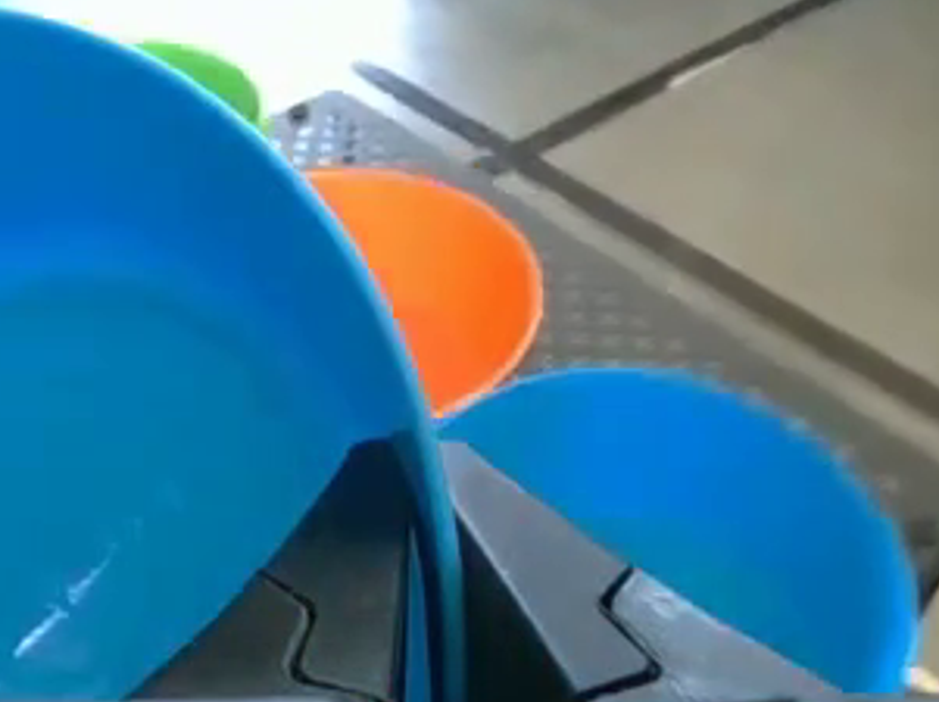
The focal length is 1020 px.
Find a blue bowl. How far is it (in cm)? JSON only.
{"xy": [712, 497], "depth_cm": 27.4}
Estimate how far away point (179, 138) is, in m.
0.11
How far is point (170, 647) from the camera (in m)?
0.13
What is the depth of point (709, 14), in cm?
282.8
